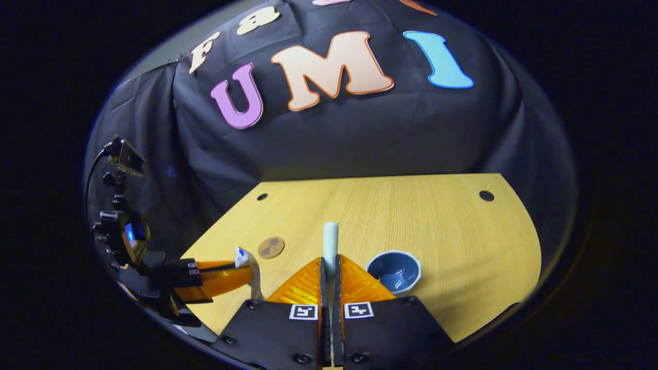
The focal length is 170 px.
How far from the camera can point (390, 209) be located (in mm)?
437

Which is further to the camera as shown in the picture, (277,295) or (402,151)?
(402,151)

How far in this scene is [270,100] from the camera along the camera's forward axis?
52.5 centimetres

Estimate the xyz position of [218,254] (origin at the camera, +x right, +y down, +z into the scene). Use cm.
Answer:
(-37.3, 24.8, 41.9)

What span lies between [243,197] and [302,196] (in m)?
0.362

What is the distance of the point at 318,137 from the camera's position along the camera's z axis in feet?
1.945

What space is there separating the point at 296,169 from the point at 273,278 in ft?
1.698

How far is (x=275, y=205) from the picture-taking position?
616 mm

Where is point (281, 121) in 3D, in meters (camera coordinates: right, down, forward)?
(-0.192, -0.304, 0.582)

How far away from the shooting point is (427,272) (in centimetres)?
23.8

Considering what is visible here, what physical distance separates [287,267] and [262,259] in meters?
0.087

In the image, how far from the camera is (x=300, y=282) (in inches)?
3.78

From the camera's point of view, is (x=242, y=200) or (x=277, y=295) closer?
(x=277, y=295)

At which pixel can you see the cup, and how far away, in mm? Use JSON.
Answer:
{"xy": [395, 272], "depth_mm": 233}

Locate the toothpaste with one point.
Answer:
(245, 259)

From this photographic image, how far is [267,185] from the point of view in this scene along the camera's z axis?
0.815m

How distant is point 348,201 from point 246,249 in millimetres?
365

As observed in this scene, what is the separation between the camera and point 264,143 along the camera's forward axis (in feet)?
2.047

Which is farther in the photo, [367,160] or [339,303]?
[367,160]
